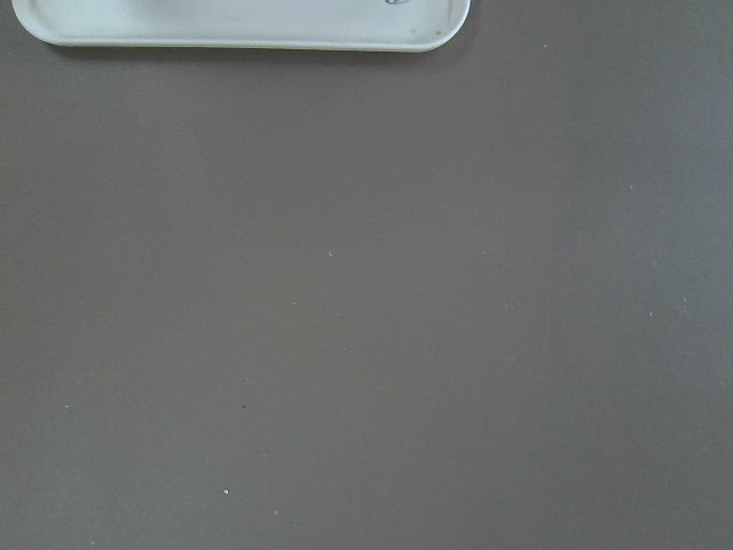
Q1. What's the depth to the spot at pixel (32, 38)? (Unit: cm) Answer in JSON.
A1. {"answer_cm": 36.6}

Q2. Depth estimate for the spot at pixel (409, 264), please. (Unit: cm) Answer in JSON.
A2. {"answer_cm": 36.4}

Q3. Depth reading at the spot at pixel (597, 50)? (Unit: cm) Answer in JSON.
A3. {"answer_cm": 35.9}

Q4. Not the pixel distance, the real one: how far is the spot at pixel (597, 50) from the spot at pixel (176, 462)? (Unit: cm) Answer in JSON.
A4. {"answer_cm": 40.3}

